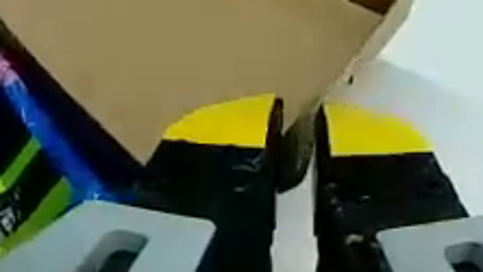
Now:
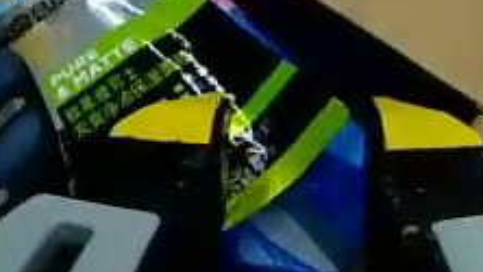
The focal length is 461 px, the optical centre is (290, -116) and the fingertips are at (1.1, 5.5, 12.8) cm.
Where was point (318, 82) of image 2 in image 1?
[55, 159]
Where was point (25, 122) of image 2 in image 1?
out of view
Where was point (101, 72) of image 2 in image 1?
out of view
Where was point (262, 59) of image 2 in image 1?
[19, 134]
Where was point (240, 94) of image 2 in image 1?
[1, 163]
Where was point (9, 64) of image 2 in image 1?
out of view
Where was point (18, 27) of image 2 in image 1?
out of view
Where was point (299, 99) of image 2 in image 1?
[41, 172]
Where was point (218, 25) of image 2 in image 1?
out of view
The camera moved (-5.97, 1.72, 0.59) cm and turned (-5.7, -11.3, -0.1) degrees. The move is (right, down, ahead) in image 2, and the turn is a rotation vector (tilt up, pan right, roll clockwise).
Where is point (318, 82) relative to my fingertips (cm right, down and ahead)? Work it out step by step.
Same point in image 1: (55, 159)
Lens distortion: too large to triangulate
Depth by eye: about 13.7 cm
Right of the camera: about 0.9 cm
Down from the camera: about 6.3 cm
Offset = (right, down, depth) - fingertips = (0.9, 6.3, 13.7) - (1.1, 5.5, 12.8) = (-0.2, 0.8, 0.9) cm
Would closing now pinch that exact spot? maybe
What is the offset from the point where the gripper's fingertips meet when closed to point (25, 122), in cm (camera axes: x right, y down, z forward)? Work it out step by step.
Same point in image 1: out of view, so can't triangulate
Depth by eye: about 13.4 cm
Right of the camera: about -9.9 cm
Down from the camera: about 8.9 cm
Offset = (right, down, depth) - fingertips = (-9.9, 8.9, 13.4) - (1.1, 5.5, 12.8) = (-11.0, 3.4, 0.6) cm
Would closing now pinch that exact spot? no
